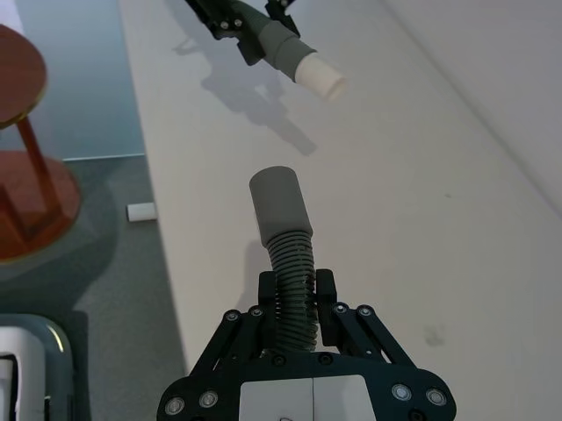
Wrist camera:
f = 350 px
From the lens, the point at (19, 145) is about 1032 mm away.
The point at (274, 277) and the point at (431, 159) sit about 320 mm from each other.
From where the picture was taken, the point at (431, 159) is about 412 mm away.
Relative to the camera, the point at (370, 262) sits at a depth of 327 mm.
